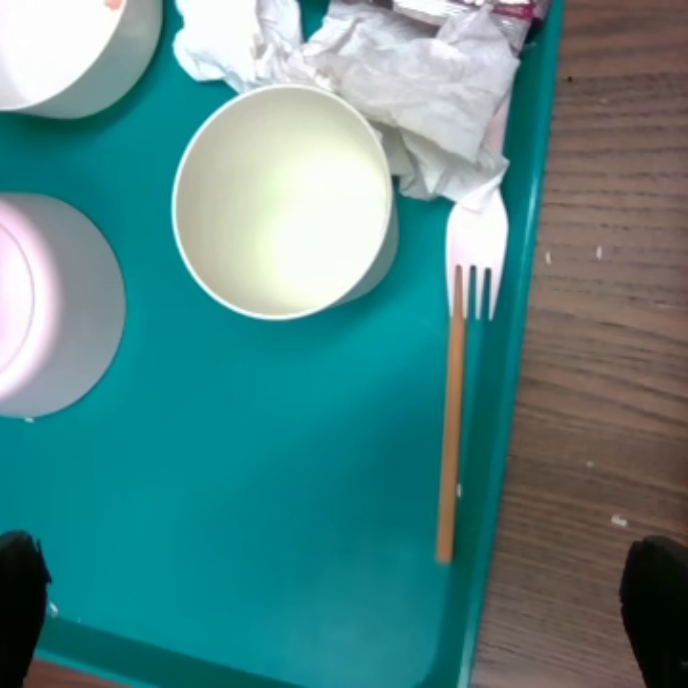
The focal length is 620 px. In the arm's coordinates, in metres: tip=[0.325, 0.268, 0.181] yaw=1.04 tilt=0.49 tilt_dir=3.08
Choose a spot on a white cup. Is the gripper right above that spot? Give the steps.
White cup: pixel (283, 201)
Where the gripper would land: (431, 422)
Offset right in the image ≈ -0.060 m
Offset up in the image ≈ 0.095 m
Image right, in the arm's axes = (cos(yaw), sin(yaw)) = (cos(1.04), sin(1.04)) = (0.506, 0.862)
Image up, in the arm's axes = (-sin(yaw), cos(yaw)) = (-0.862, 0.506)
Move = offset right · image right + offset up · image up = -0.060 · (0.506, 0.862) + 0.095 · (-0.862, 0.506) = (-0.112, -0.004) m
New position = tip + move = (0.325, 0.268) + (-0.112, -0.004) = (0.213, 0.264) m
Distance to move = √((-0.112)² + (-0.004)²) = 0.112 m
Lined up (within 0.02 m)? 0.112 ≥ 0.02, so no
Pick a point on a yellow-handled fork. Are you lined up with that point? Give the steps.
Yellow-handled fork: pixel (451, 440)
Where the gripper would land: (431, 422)
Offset right in the image ≈ 0.009 m
Offset up in the image ≈ -0.007 m
Image right, in the arm's axes = (cos(yaw), sin(yaw)) = (cos(1.04), sin(1.04)) = (0.506, 0.862)
Image up, in the arm's axes = (-sin(yaw), cos(yaw)) = (-0.862, 0.506)
Move = offset right · image right + offset up · image up = 0.009 · (0.506, 0.862) + (-0.007) · (-0.862, 0.506) = (0.011, 0.004) m
New position = tip + move = (0.325, 0.268) + (0.011, 0.004) = (0.336, 0.272) m
Distance to move = √(0.011² + 0.004²) = 0.012 m
Lined up (within 0.02 m)? 0.012 < 0.02, so yes
